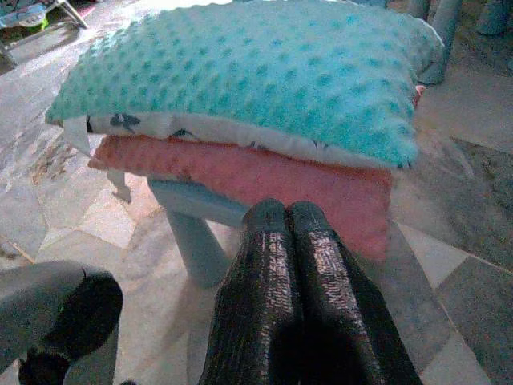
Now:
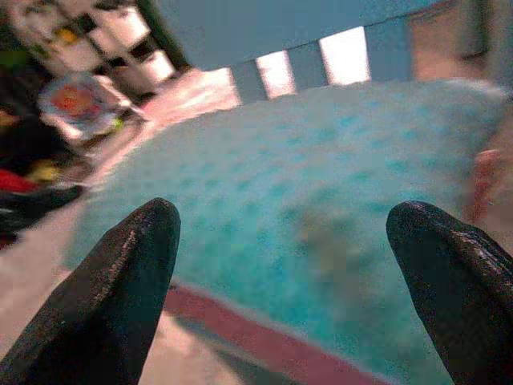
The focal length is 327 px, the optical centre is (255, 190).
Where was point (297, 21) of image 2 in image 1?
out of view
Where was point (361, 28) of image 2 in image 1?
out of view
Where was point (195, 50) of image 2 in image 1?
out of view
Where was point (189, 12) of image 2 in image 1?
out of view
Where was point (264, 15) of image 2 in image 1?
out of view
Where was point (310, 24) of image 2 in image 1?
out of view
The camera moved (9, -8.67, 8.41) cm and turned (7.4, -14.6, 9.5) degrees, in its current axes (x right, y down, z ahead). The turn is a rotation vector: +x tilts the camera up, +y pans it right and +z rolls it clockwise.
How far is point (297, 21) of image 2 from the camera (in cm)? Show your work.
Same point in image 1: out of view, so can't triangulate
Depth by eye ≈ 35.8 cm
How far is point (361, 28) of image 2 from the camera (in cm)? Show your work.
Same point in image 1: out of view, so can't triangulate
Depth by eye ≈ 33.3 cm
